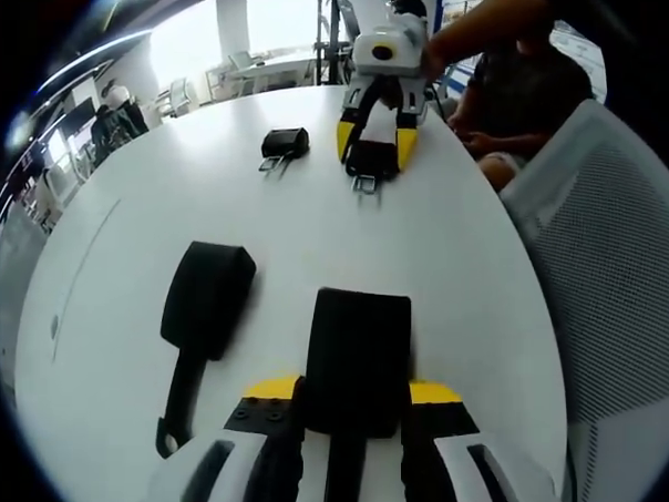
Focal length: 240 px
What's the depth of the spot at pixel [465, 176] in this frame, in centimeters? 23.4 cm
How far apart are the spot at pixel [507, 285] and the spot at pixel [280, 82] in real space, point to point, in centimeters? 274.3 cm
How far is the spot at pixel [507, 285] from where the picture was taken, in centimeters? 14.7 cm
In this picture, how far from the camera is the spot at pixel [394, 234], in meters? 0.181 m
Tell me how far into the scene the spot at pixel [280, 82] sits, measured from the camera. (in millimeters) 2018 mm
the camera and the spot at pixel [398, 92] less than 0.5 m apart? Yep
